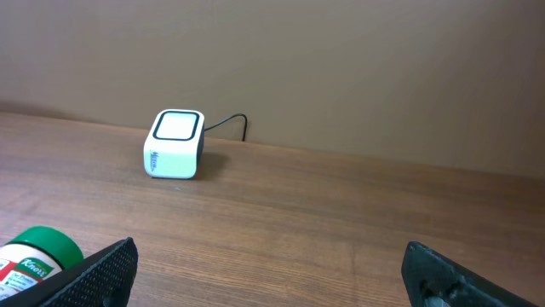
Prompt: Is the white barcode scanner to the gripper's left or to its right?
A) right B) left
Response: B)

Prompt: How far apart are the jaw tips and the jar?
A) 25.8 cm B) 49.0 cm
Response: A)

